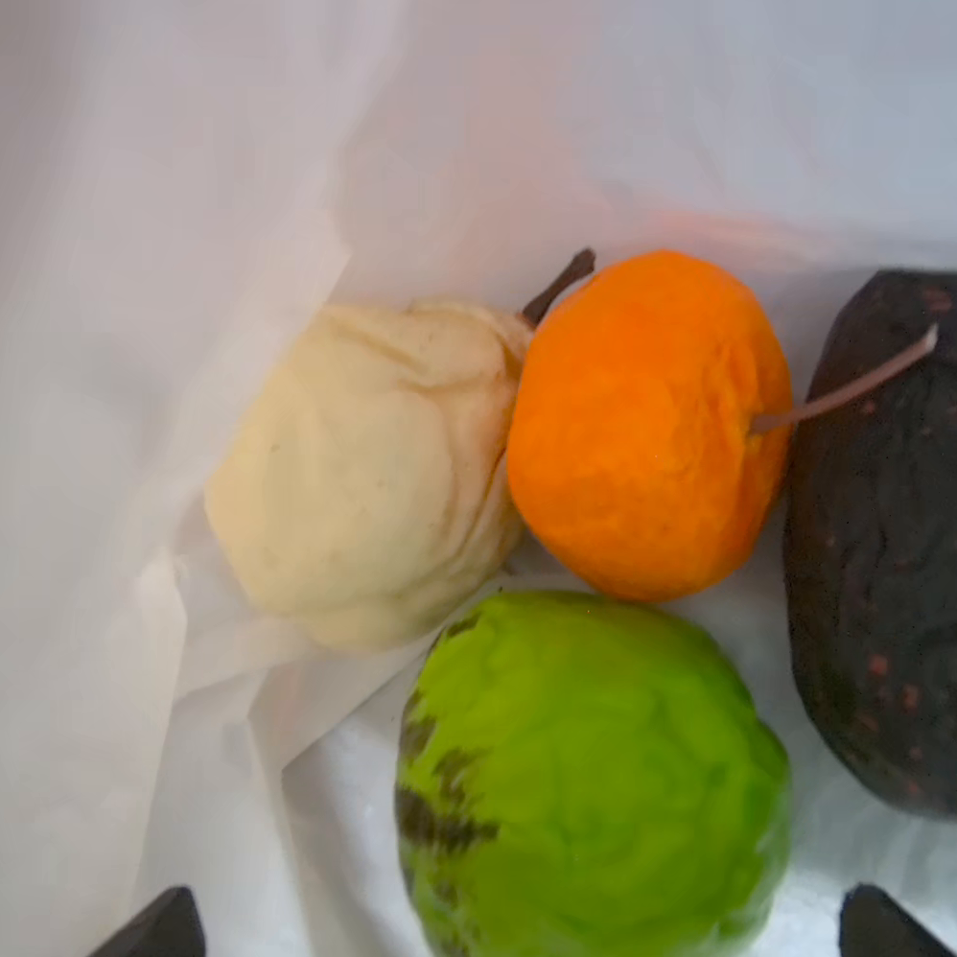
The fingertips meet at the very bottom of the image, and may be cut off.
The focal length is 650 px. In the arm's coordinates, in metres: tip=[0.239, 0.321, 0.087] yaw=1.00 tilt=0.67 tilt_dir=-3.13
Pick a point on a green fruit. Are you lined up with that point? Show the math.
Green fruit: at (587, 791)
Where the gripper would land if lowered vertically: (512, 919)
Error right in the picture ≈ 0.010 m
Error up in the picture ≈ 0.017 m
Picture right, in the arm's axes = (cos(yaw), sin(yaw)) = (cos(1.00), sin(1.00)) = (0.540, 0.841)
Picture up, in the arm's axes = (-sin(yaw), cos(yaw)) = (-0.841, 0.540)
Move = error right × picture right + error up × picture up = 0.010 × (0.540, 0.841) + 0.017 × (-0.841, 0.540) = (-0.009, 0.018) m
Target = tip + move = (0.239, 0.321) + (-0.009, 0.018) = (0.230, 0.339) m
Length of the move = √((-0.009)² + 0.018²) = 0.02012 m
Lined up (within 0.02 m)? 0.02012 ≥ 0.02, so no
